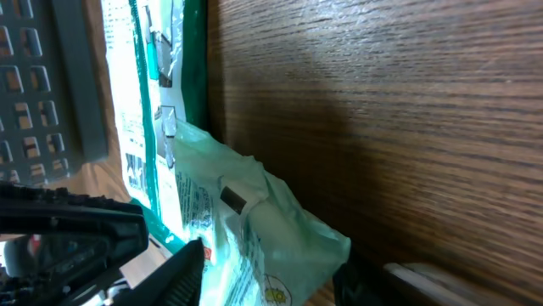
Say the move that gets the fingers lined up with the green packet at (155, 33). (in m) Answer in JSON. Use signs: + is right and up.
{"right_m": -0.053, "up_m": 0.069}
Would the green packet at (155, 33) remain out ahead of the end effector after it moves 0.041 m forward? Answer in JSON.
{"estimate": true}
